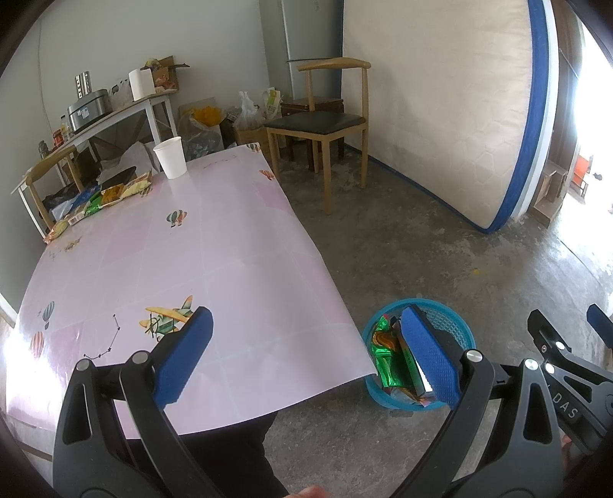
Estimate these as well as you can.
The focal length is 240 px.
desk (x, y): (230, 245)
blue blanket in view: false
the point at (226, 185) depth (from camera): 400 mm
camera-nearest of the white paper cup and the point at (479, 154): the white paper cup
